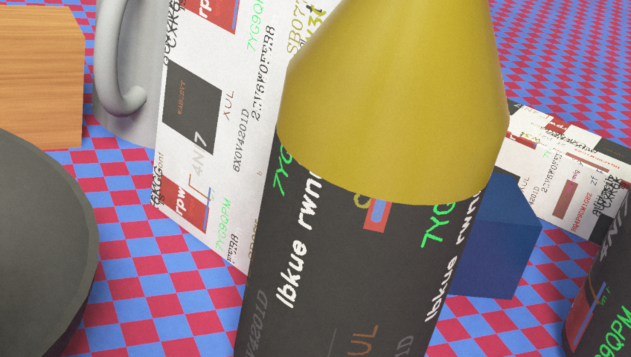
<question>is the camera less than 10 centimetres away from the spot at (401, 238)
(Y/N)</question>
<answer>N</answer>
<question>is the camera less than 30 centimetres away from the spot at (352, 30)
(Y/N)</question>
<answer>Y</answer>
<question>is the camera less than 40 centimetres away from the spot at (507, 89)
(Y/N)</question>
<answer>N</answer>
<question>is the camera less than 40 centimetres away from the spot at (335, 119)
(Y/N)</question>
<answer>Y</answer>
